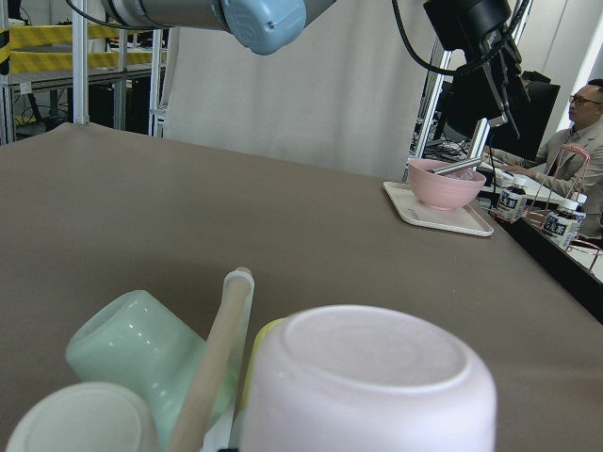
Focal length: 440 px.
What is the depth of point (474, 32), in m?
0.471
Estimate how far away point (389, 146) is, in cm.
191.3
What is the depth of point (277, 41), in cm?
44.9
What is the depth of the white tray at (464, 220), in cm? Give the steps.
True size ≈ 25.5 cm
Opposite edges: (391, 199), (492, 232)
Size in the image = √((492 - 391)² + (232 - 199)²) = 106 px
Distance = focal length · true size / size in the image = 440 · 25.5 / 106 = 105.8 cm
